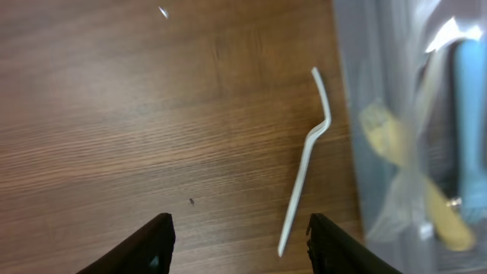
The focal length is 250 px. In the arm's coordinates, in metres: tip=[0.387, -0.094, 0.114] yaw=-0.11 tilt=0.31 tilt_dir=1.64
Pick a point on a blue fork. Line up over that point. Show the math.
Blue fork: at (469, 55)
Spot straight below the gripper: (250, 154)
Gap right in the picture ≈ 0.175 m
Gap up in the picture ≈ 0.085 m
Picture right, in the arm's axes = (cos(yaw), sin(yaw)) = (cos(-0.11), sin(-0.11)) = (0.994, -0.110)
Picture up, in the arm's axes = (-sin(yaw), cos(yaw)) = (0.110, 0.994)
Move = gap right * picture right + gap up * picture up = 0.175 * (0.994, -0.110) + 0.085 * (0.110, 0.994) = (0.183, 0.065) m
Goal = tip + move = (0.387, -0.094) + (0.183, 0.065) = (0.570, -0.029) m
Distance to move = sqrt(0.183^2 + 0.065^2) = 0.194 m
Lined up to begin with (within 0.02 m)? 0.194 >= 0.02, so no
